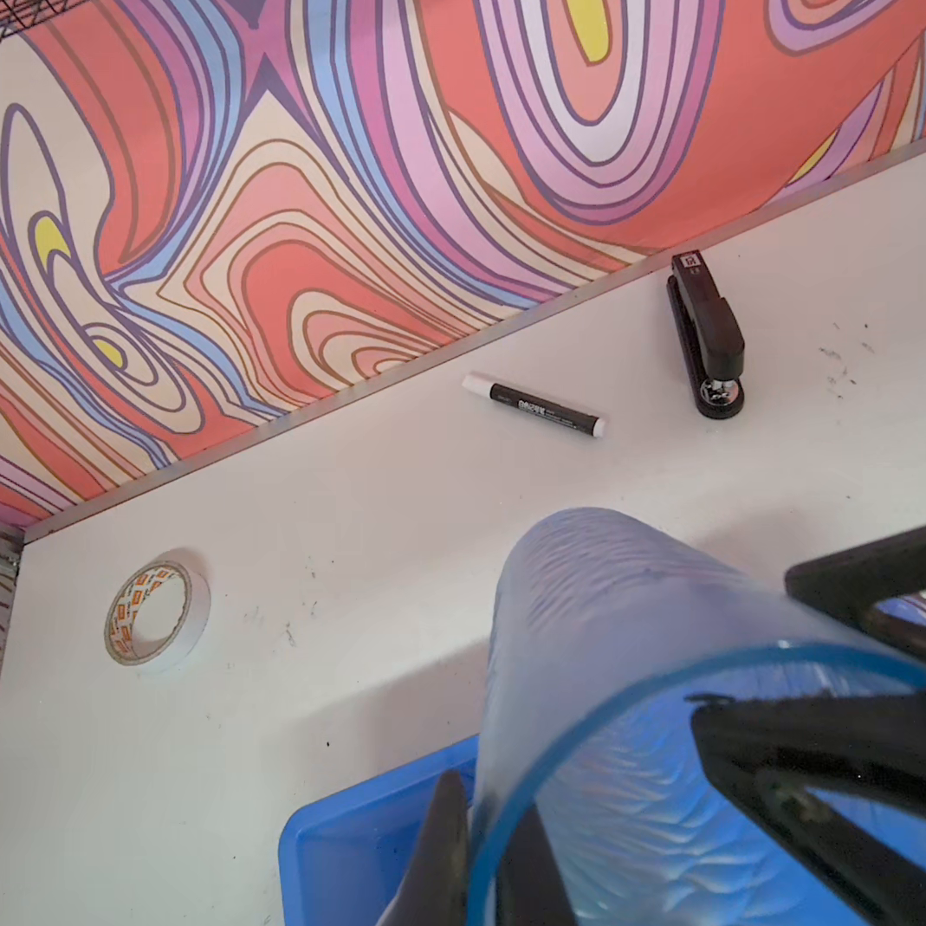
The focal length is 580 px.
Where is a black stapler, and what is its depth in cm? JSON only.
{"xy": [714, 346], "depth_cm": 43.5}
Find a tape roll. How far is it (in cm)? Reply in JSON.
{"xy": [142, 649], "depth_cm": 53.1}
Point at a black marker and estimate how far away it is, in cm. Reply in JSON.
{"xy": [483, 385], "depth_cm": 54.4}
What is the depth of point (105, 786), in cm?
47.9
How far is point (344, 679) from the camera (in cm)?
46.4
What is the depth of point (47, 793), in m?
0.491
